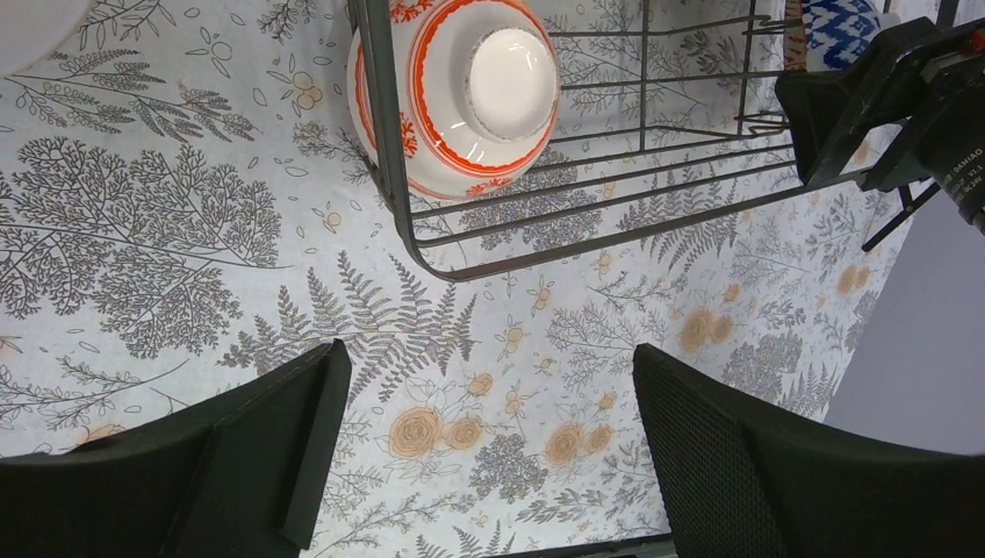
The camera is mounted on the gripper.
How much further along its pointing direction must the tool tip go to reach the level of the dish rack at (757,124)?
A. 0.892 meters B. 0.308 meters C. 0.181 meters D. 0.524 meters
B.
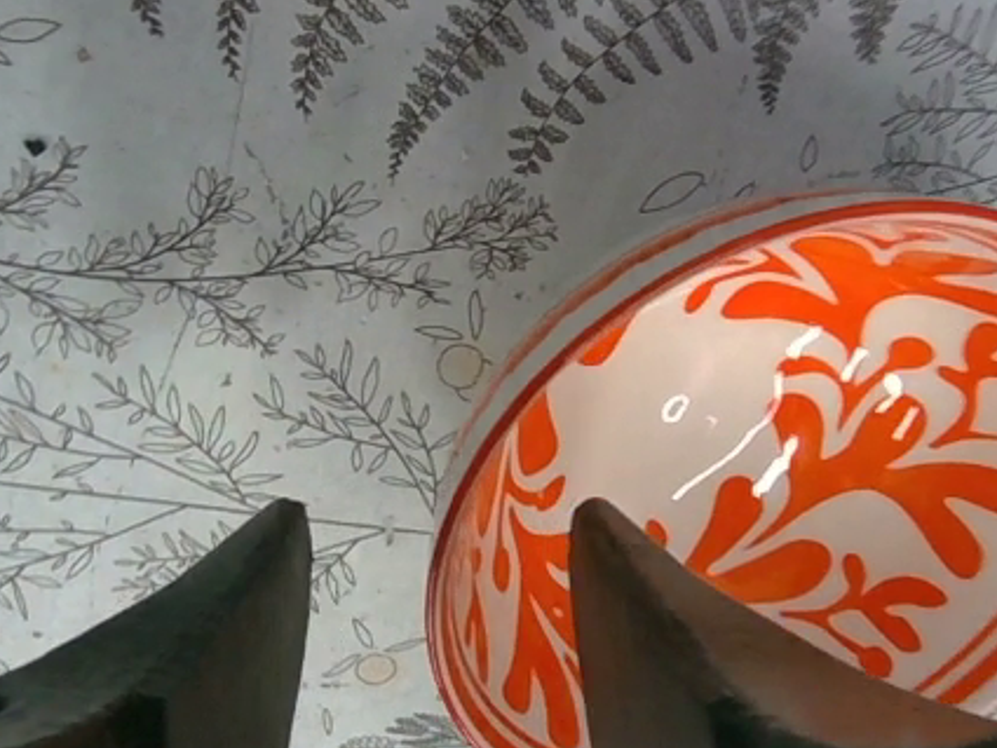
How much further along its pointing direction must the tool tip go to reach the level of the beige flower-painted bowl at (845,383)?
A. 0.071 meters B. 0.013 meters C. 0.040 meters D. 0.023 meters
C.
